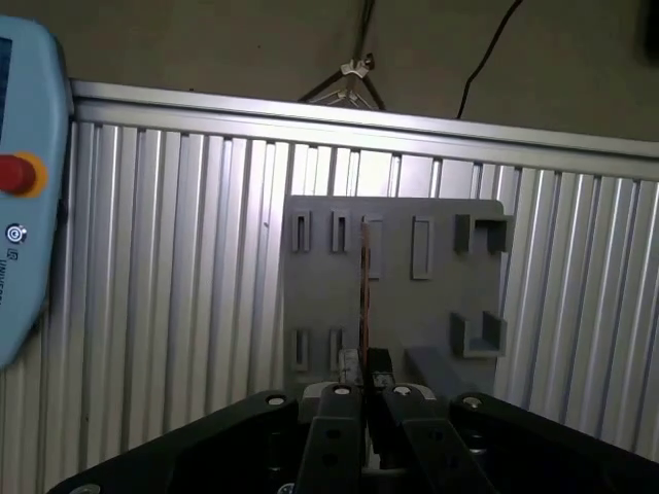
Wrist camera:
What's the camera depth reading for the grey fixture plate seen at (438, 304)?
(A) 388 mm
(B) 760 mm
A
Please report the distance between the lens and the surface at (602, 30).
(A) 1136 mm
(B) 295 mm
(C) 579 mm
A
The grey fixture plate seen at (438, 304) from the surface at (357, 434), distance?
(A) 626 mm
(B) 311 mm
B
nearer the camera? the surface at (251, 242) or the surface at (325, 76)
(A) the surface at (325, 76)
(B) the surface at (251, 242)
B
